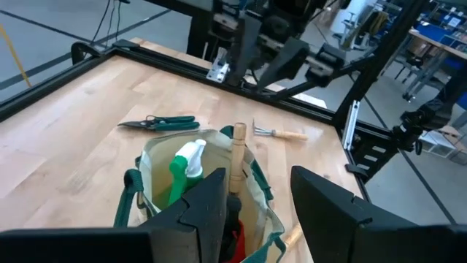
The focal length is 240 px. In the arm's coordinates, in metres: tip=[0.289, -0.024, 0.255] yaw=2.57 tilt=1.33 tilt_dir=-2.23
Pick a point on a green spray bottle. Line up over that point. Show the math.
Green spray bottle: at (181, 164)
Where the gripper would land: below the image
Error right in the image ≈ -0.035 m
Error up in the image ≈ 0.084 m
Image right, in the arm's axes = (cos(yaw), sin(yaw)) = (cos(2.57), sin(2.57)) = (-0.841, 0.541)
Image up, in the arm's axes = (-sin(yaw), cos(yaw)) = (-0.541, -0.841)
Move = error right * image right + error up * image up = -0.035 * (-0.841, 0.541) + 0.084 * (-0.541, -0.841) = (-0.016, -0.090) m
New position = tip + move = (0.289, -0.024) + (-0.016, -0.090) = (0.273, -0.114) m
Distance to move = sqrt((-0.016)^2 + (-0.090)^2) = 0.091 m
Lined up to begin with (within 0.02 m)? 0.091 >= 0.02, so no
